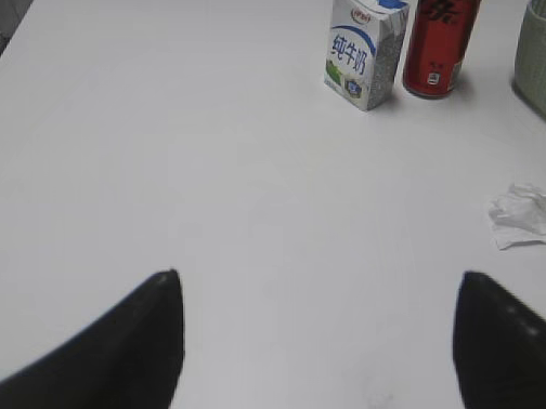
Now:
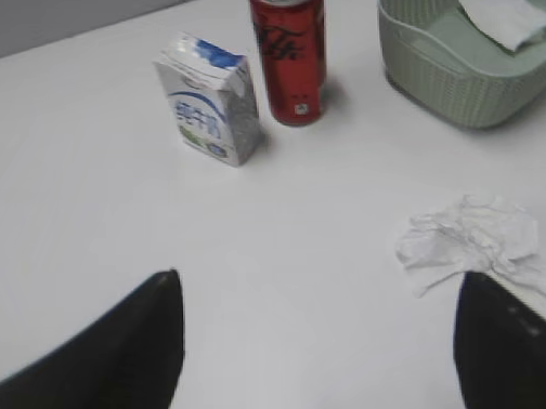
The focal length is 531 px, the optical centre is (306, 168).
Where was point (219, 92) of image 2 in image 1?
[381, 23]
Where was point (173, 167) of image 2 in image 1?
[310, 97]
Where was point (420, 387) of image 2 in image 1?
hidden
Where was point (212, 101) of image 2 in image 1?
[370, 35]
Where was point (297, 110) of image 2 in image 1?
[429, 79]
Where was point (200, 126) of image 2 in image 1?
[349, 61]
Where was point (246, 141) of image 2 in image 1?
[380, 88]
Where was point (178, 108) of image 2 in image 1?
[335, 42]
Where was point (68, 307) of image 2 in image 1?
[200, 163]
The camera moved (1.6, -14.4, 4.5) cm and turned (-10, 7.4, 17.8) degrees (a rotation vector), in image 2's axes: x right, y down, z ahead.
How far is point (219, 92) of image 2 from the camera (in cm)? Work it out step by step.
Match in image 1: (381, 23)
Lens distortion: small
Without the rotation = (381, 23) rotated by (10, -7.4, -17.8) degrees = (250, -87)
Disparity in y = -87 − 92 = -179 px
Pixels from centre = -87 − 168 = -255 px
Depth = (focal length × move down − pixels from centre × move ahead) ÷ disparity = (531 × (-14.4) − (-255) × 4.5) ÷ (-179) = (-7646.4 − (-1147.5)) ÷ (-179) = -6498.9 ÷ (-179) = 36.3 cm
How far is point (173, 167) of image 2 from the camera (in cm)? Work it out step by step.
Match in image 1: (310, 97)
Lens distortion: small
Without the rotation = (310, 97) rotated by (10, -7.4, -17.8) degrees = (203, 13)
Disparity in y = 13 − 167 = -154 px
Pixels from centre = 13 − 168 = -155 px
Depth = (focal length × move down − pixels from centre × move ahead) ÷ disparity = (531 × (-14.4) − (-155) × 4.5) ÷ (-154) = (-7646.4 − (-697.5)) ÷ (-154) = -6948.9 ÷ (-154) = 45.1 cm
